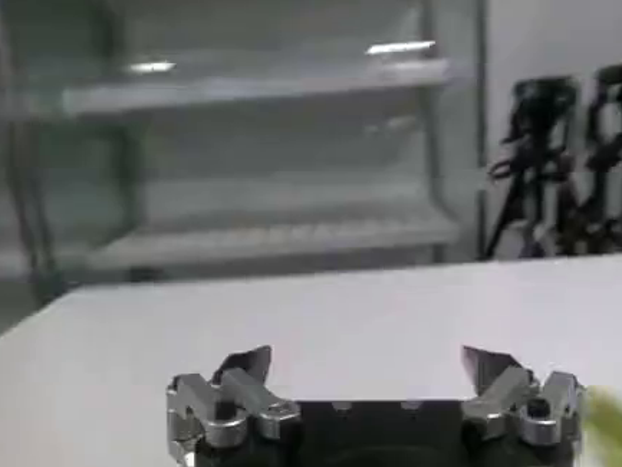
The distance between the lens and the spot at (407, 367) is 0.41 meters.
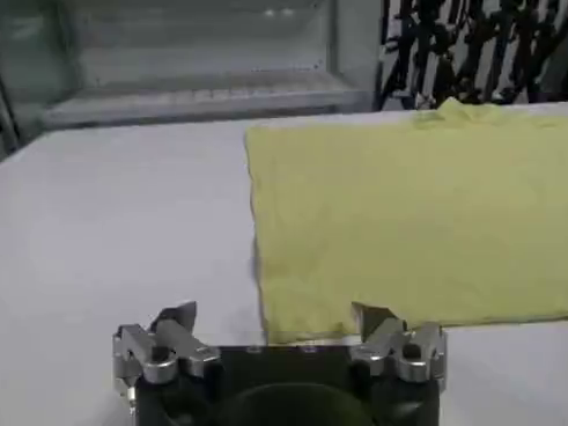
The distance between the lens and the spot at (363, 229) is 0.33 meters.
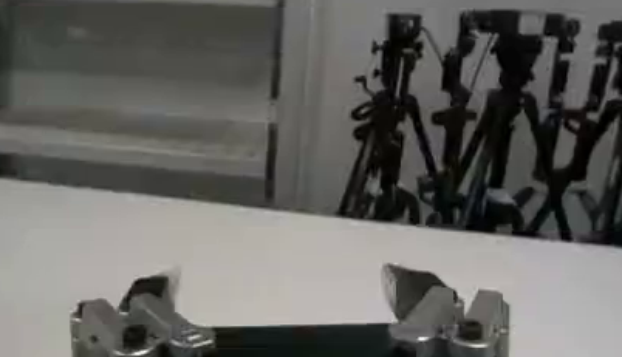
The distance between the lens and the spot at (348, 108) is 1.59 meters.
